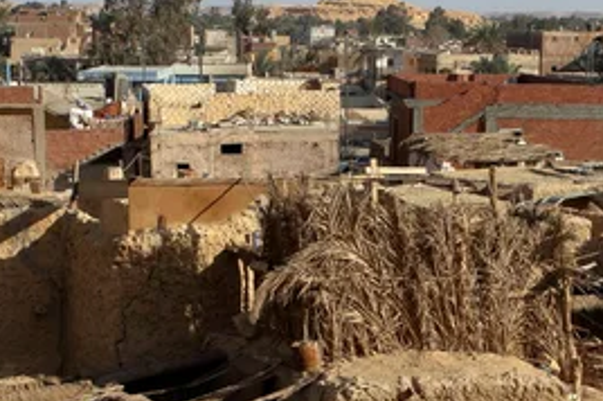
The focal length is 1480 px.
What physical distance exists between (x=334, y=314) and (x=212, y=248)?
7.63 ft

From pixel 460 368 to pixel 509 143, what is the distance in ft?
62.3

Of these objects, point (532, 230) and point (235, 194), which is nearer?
point (532, 230)

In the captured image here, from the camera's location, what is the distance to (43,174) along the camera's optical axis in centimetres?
2781

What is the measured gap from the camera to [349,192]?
10588 mm

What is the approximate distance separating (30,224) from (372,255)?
171 inches

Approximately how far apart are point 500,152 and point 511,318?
17.2 meters

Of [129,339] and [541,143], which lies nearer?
[129,339]

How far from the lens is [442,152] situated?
27044mm

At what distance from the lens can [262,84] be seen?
33157 mm

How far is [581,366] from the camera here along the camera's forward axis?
10.6 meters

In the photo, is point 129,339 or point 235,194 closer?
point 129,339

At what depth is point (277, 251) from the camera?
1082cm

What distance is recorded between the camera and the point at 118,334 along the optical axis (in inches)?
476

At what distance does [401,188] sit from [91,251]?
28.2 ft

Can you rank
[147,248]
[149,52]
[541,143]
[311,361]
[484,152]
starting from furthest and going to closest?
[149,52] > [541,143] > [484,152] > [147,248] > [311,361]

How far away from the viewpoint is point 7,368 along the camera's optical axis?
13.0 meters

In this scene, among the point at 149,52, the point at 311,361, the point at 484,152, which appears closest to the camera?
the point at 311,361

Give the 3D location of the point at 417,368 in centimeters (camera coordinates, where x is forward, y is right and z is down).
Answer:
(941, 74, 107)

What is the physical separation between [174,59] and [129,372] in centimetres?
4935

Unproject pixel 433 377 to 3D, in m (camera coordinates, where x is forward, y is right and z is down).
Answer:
(9.23, 0.82, 1.10)

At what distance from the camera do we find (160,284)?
11977mm

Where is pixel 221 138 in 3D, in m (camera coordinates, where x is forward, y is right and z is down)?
(25.20, -1.35, -1.05)
